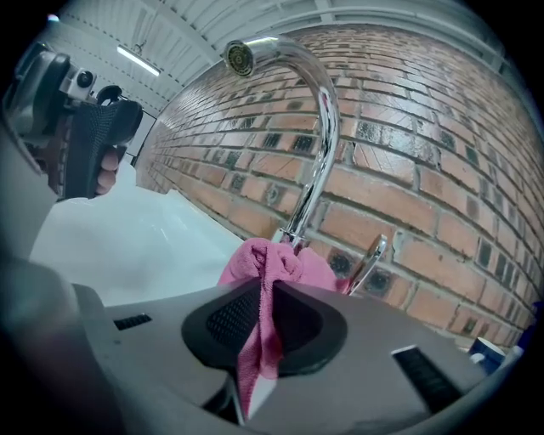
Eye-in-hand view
Question: How far is the point at (280, 171) from where the picture was taken? Answer in mm. Number only.
Answer: 250

Question: Depth of the point at (176, 110) from the viewer? Answer in mm. Number only.
Answer: 994

Question: Which is closest to the camera between the point at (203, 241) and the point at (379, 222)?
Answer: point at (379, 222)

Question: Need to know the nearer one: the point at (308, 245) or the point at (263, 177).
Answer: point at (308, 245)

Question: Need depth of the point at (323, 225) from the camera. Answer in mm. Number only.
Answer: 197

Question: how far the point at (280, 171) from the point at (379, 222)
Answer in mm. Number only.
Answer: 196

Question: how far between the point at (176, 110) and the point at (323, 225)
Answer in mm. Number only.
Answer: 1793

